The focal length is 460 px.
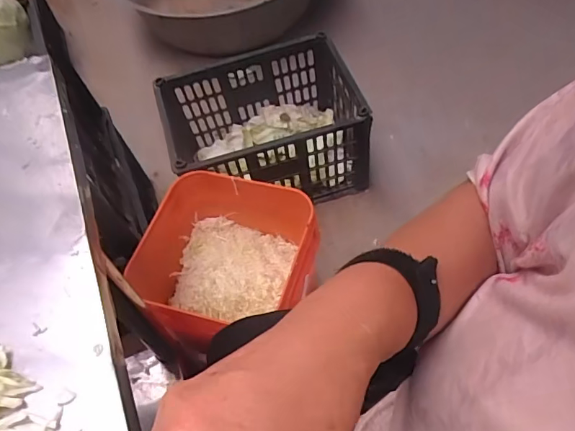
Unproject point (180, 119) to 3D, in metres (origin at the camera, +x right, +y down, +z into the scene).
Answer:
(-0.289, -0.259, 1.294)

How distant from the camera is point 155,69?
180.6cm

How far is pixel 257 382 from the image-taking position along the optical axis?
188mm

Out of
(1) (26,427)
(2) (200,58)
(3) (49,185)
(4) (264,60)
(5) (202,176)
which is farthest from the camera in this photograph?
(2) (200,58)

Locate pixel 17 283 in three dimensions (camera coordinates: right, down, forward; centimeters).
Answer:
(-19.4, 5.0, 33.9)

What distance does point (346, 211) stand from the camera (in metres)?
1.21

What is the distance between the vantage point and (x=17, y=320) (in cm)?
31.8

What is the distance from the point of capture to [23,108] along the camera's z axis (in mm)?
439

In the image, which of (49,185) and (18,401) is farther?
(49,185)

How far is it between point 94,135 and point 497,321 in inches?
38.94

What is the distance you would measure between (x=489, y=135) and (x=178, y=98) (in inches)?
37.39

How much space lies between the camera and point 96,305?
1.047 ft

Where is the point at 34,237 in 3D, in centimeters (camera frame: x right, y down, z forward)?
(-19.5, 1.8, 36.4)

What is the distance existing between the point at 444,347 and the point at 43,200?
1.069 feet

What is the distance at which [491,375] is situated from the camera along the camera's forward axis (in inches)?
8.95

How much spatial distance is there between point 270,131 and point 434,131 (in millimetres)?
519

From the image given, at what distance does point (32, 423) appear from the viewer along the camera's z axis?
10.75 inches

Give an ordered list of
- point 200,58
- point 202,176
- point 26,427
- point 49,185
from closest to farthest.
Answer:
point 26,427
point 49,185
point 202,176
point 200,58

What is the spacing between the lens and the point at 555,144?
0.25 m

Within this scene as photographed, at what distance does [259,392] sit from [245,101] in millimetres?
1185

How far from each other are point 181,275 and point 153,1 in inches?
51.29

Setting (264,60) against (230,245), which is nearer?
(230,245)

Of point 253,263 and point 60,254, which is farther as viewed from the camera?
point 253,263
